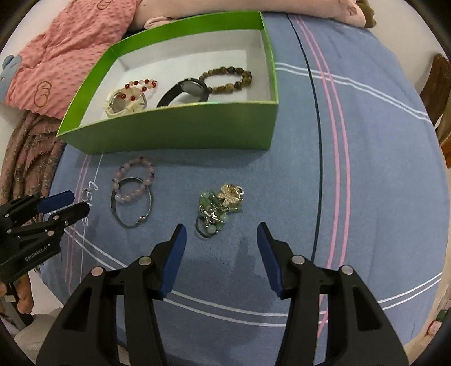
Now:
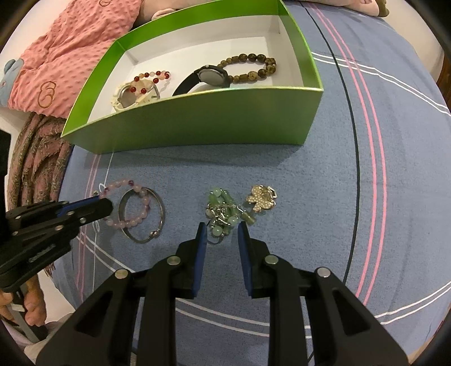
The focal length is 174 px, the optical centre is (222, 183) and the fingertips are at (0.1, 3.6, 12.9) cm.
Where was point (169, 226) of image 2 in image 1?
[152, 218]
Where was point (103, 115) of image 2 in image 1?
[95, 119]
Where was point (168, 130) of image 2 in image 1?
[155, 134]
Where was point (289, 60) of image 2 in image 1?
[263, 73]
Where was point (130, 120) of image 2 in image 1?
[119, 126]
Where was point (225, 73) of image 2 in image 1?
[205, 85]
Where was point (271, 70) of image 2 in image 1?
[246, 82]
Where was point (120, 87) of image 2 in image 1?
[112, 93]
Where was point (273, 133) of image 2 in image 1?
[242, 140]
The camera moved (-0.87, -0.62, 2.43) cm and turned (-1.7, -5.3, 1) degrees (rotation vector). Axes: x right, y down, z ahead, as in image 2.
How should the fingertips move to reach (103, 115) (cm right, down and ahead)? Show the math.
Match in image 1: (95, 119)
Lens distortion: too large to triangulate
Depth by eye ≈ 20.7 cm
Right of the camera ≈ -18.6 cm
Down from the camera ≈ -10.7 cm
Offset = (right, down, depth) − fingertips = (-18.6, -10.7, 20.7) − (0.1, 3.6, 12.9) = (-18.7, -14.3, 7.8) cm
Would the fingertips close on that exact spot? no
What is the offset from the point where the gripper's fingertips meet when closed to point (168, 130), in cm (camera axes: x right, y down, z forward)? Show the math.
Match in image 1: (155, 134)
Lens distortion: small
Without the rotation = (155, 134) rotated by (1.7, 5.3, -1) degrees = (172, 131)
Shift in x = 172 − 168 = 4 px, too small to triangulate
Depth by eye ≈ 13.8 cm
Right of the camera ≈ -4.6 cm
Down from the camera ≈ -4.5 cm
Offset = (right, down, depth) − fingertips = (-4.6, -4.5, 13.8) − (0.1, 3.6, 12.9) = (-4.7, -8.1, 0.9) cm
Would the fingertips close on that exact spot? no
